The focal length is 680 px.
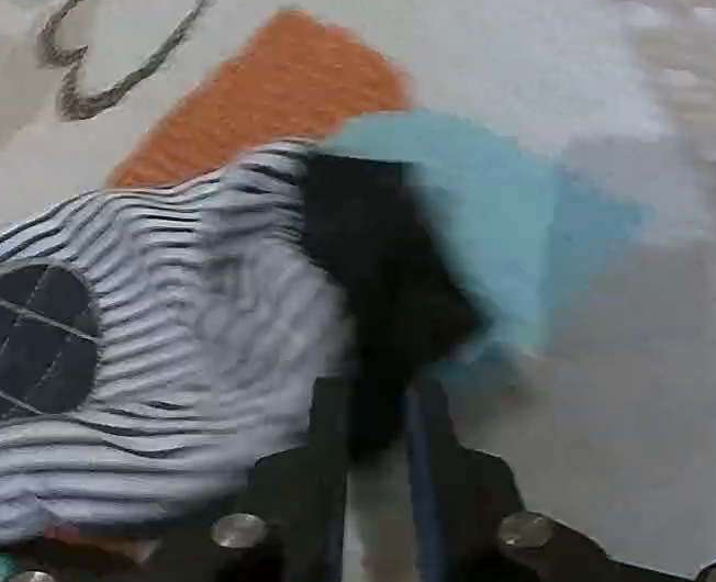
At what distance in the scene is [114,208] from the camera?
201 millimetres

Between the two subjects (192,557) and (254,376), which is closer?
(192,557)

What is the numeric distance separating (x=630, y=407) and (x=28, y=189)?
9.09 inches

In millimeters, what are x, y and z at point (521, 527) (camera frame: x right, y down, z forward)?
(20, 30, 81)

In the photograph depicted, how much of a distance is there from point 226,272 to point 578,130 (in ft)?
0.335

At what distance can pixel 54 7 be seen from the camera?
31.3cm

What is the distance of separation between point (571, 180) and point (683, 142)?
3.5 cm

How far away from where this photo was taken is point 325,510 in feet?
0.284

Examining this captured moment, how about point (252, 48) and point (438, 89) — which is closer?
point (438, 89)

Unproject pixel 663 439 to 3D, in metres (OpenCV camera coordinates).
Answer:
(0.068, 0.034, 0.138)

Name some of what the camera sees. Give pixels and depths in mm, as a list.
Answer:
- pants [115, 345]: 181 mm

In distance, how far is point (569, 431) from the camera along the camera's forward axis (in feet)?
0.476

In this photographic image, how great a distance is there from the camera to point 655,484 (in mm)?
134

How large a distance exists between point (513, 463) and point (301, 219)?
7.4 centimetres

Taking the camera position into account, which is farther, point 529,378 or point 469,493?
point 529,378

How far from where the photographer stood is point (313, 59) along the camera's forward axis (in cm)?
21.9

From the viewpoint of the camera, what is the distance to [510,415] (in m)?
0.151

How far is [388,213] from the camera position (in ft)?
0.485
